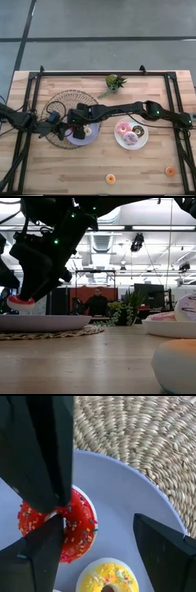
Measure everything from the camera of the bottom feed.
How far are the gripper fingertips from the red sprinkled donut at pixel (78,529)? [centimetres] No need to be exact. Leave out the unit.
2
